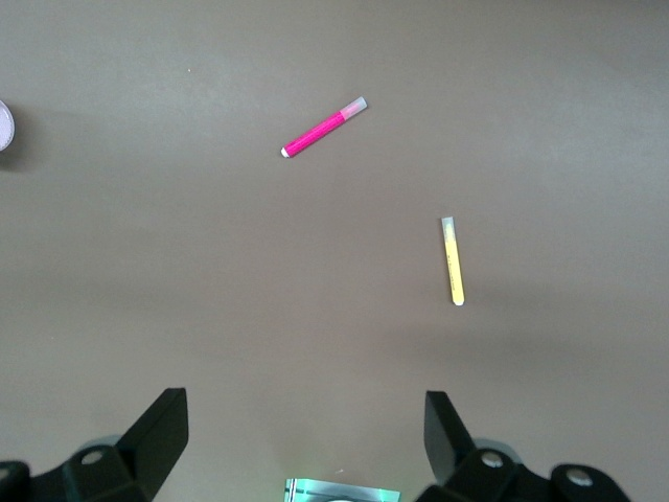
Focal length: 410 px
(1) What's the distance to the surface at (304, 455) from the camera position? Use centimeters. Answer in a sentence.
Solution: From where the picture was taken, the surface at (304, 455) is about 66.3 centimeters away.
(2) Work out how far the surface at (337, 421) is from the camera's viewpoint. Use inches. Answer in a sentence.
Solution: The estimated depth of the surface at (337, 421) from the camera is 25.6 inches.
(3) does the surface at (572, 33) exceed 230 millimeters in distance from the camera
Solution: Yes.
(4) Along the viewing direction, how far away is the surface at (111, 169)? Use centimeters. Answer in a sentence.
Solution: The surface at (111, 169) is at a depth of 58.1 centimeters.
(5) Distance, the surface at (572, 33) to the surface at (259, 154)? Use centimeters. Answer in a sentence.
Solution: A straight line from the surface at (572, 33) to the surface at (259, 154) would be 44.7 centimeters long.
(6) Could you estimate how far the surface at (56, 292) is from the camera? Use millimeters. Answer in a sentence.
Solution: The surface at (56, 292) lies at roughly 619 millimeters from the camera.
